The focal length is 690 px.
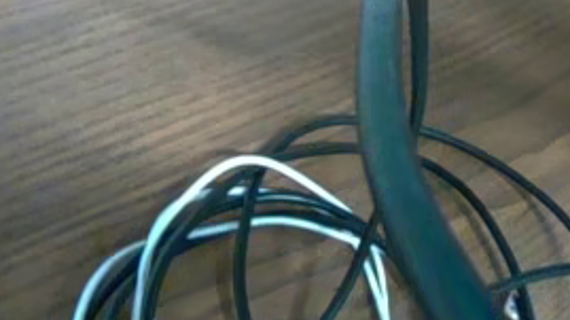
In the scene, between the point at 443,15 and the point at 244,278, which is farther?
the point at 443,15

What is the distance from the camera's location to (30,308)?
0.850ft

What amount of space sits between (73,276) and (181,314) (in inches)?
1.59

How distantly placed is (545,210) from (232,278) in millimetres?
156

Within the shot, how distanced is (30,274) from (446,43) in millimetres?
223

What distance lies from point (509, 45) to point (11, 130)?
243 millimetres

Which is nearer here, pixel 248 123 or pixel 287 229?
pixel 287 229

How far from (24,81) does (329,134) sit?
0.406 feet

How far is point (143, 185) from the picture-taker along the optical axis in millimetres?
289

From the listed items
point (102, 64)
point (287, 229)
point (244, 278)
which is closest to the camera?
point (244, 278)

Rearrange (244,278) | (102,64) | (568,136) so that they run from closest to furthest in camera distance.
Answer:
1. (244,278)
2. (102,64)
3. (568,136)

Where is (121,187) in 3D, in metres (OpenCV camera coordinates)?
(-0.062, 0.012, 0.287)

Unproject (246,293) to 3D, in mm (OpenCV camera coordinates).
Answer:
(-14, 51, 268)

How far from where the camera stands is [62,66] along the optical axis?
308mm

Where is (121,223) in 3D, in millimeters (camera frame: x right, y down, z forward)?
(-61, 25, 280)

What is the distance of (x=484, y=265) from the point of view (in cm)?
30.3

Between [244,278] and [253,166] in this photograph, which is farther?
[253,166]

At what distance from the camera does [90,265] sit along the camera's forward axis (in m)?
0.270

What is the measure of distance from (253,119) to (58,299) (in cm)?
10.8

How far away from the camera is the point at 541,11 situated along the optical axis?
15.20 inches

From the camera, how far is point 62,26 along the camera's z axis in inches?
12.48

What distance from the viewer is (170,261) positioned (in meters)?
0.270

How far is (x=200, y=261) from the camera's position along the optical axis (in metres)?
0.278
